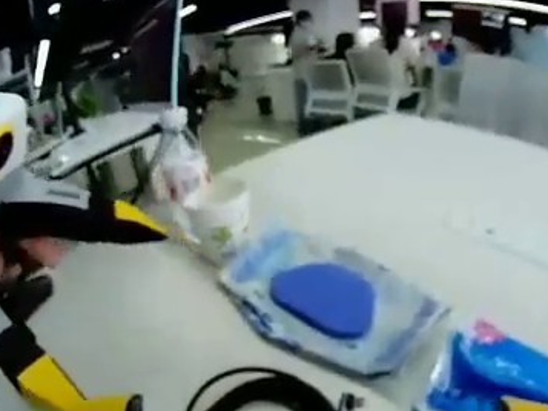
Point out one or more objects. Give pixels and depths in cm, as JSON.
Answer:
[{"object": "thin pale strip", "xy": [544, 253], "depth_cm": 29.6}, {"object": "plastic bottle", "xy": [172, 169], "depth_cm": 38.5}, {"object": "blue tissue pack", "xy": [505, 376], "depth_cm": 15.5}, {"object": "paper cup", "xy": [218, 215], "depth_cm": 33.8}]

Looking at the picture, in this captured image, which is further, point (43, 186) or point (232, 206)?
point (232, 206)

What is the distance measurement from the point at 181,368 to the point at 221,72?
5553mm

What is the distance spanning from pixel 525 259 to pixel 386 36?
2.547 metres

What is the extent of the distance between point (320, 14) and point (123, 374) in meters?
5.327

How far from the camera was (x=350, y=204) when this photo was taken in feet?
1.524

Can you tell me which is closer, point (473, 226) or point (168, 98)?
point (473, 226)

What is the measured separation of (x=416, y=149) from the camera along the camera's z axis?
0.656 metres

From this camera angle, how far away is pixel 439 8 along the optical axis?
390.0cm

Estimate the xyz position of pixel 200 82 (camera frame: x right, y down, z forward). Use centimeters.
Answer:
(-127.8, -212.8, 519.2)

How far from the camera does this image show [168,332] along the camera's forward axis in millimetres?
290

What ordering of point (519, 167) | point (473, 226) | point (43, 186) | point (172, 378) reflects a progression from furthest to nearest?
point (519, 167)
point (473, 226)
point (172, 378)
point (43, 186)

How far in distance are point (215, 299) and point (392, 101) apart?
94.64 inches

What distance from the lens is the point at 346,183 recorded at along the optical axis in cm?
53.4

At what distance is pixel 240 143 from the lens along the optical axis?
3.642m

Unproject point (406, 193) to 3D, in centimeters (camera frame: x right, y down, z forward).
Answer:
(20.2, -2.2, 47.4)

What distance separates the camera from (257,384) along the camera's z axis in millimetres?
215

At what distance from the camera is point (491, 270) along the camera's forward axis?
291 millimetres
